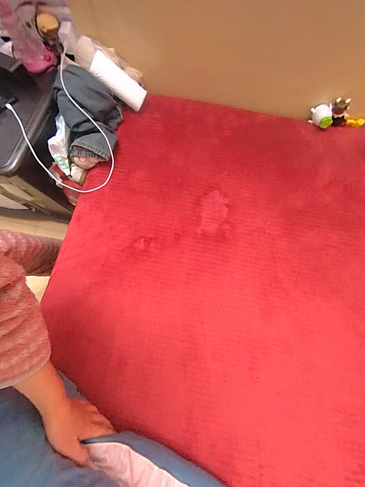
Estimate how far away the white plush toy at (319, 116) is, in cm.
68.3
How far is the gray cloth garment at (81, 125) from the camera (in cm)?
58.3
